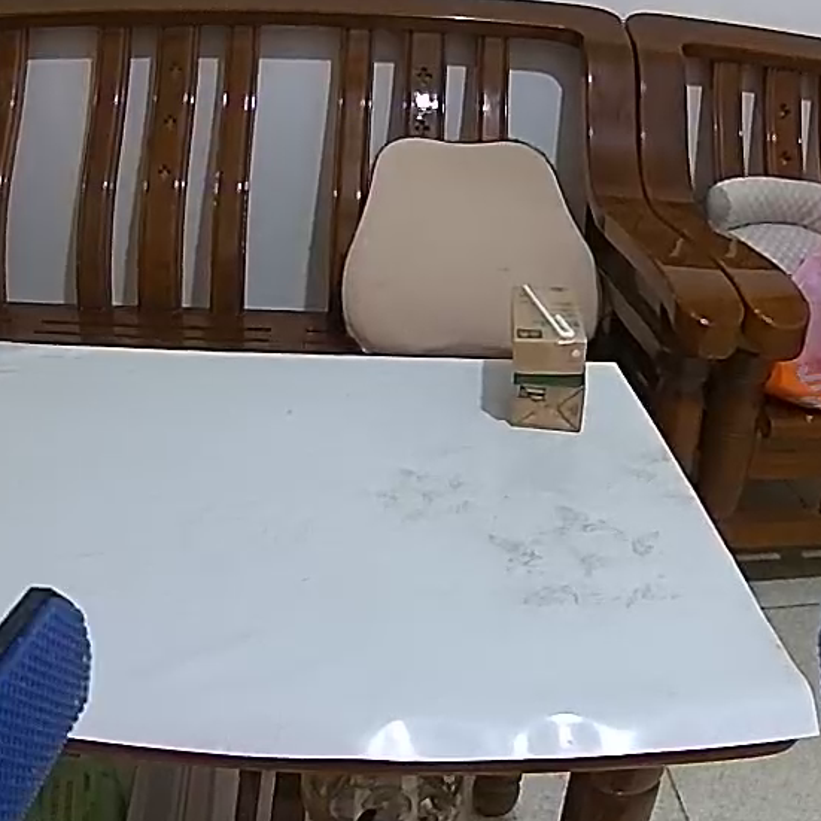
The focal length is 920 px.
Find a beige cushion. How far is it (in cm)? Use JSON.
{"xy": [458, 227], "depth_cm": 147.5}
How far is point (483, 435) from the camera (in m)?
0.689
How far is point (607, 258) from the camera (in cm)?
150.5
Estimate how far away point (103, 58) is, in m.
1.568
